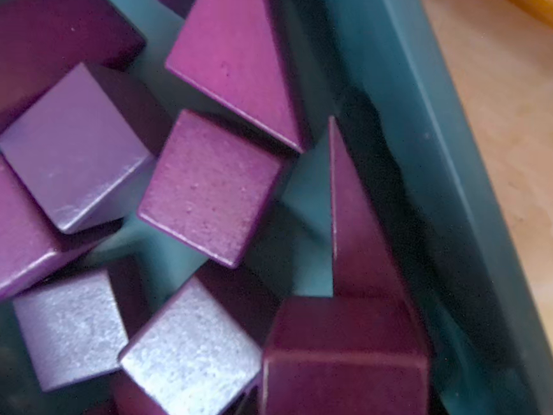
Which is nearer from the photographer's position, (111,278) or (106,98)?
(106,98)

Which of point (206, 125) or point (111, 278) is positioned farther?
point (111, 278)

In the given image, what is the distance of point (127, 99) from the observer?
124mm

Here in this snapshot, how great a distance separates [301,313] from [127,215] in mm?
79

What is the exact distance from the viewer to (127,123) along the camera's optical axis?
11.5 cm

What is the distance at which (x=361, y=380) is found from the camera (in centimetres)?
7.6

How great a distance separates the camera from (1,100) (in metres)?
0.116

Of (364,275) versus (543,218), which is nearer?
(364,275)

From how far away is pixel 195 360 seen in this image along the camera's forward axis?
121mm

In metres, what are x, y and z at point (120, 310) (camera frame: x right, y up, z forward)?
(-0.045, -0.027, 0.138)

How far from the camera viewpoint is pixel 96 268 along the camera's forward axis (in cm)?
13.7

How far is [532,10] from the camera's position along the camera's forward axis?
103 mm

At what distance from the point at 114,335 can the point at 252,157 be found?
68 millimetres

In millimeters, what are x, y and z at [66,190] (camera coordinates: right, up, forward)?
(-53, 5, 120)

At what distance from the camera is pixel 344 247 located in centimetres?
10.9

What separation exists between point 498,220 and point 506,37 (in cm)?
8.9

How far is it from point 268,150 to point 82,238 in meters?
0.062

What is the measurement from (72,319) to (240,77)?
84 mm

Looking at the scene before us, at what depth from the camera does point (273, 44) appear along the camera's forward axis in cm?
10.4

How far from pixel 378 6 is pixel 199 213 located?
0.069 m

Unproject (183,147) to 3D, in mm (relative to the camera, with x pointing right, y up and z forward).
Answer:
(-23, 15, 112)
